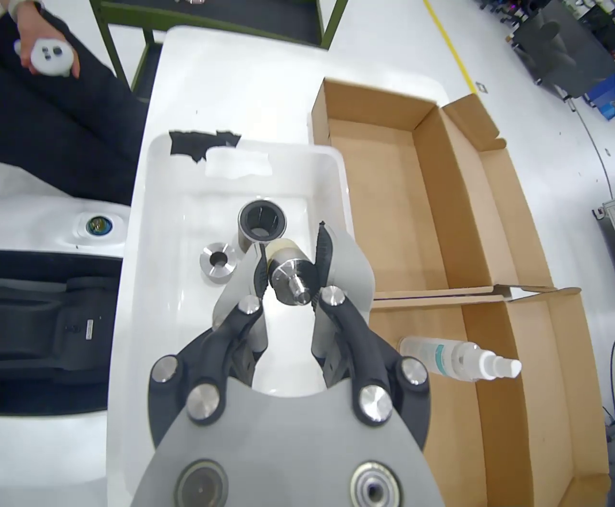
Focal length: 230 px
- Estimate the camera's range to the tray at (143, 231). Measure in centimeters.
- 19.8 centimeters
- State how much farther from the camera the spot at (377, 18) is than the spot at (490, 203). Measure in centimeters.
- 117.5 centimeters
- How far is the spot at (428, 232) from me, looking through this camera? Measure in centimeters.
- 37.0 centimeters
